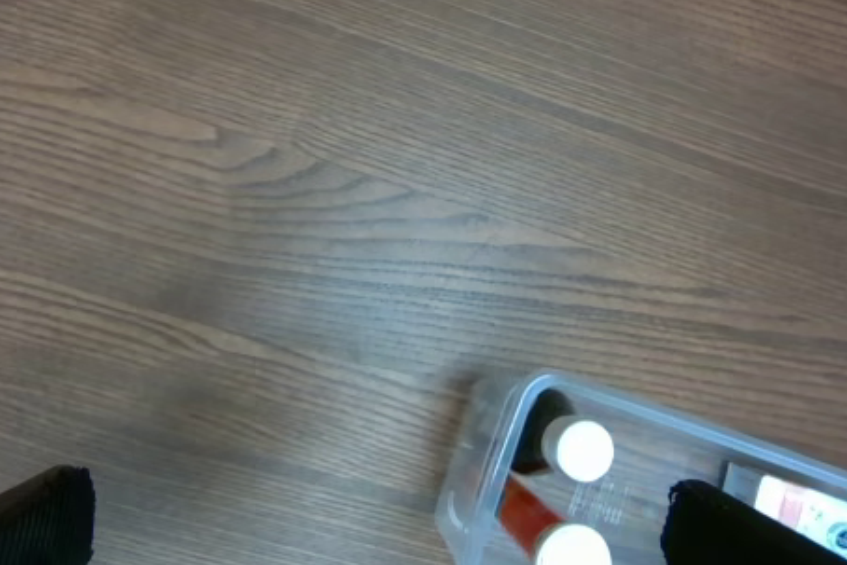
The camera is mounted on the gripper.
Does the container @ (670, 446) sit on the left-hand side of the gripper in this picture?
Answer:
no
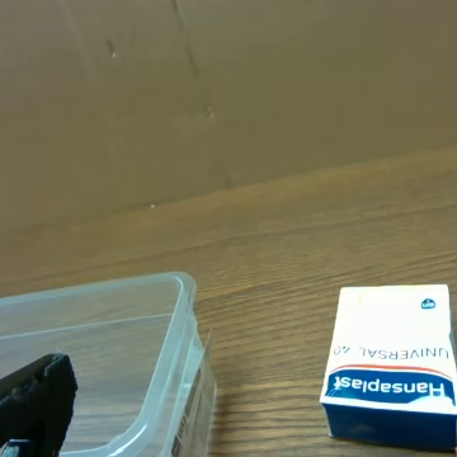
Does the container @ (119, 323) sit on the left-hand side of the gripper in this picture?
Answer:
yes
